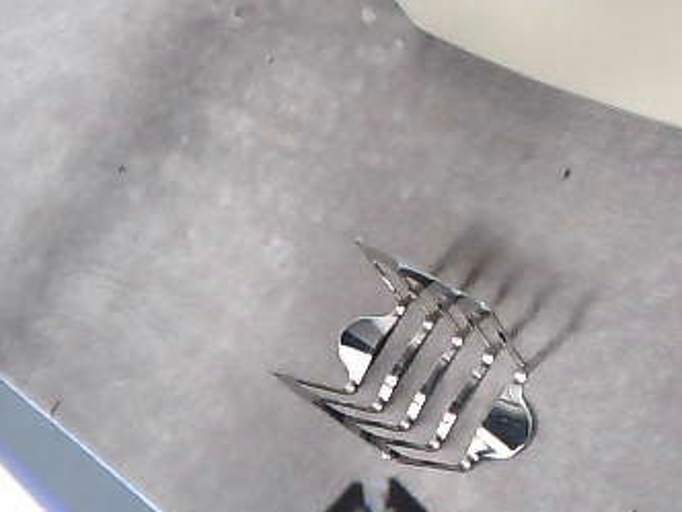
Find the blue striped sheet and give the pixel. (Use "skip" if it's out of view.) skip
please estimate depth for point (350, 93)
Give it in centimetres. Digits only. 53.5
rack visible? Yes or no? Yes
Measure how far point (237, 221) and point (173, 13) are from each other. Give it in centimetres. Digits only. 17.9
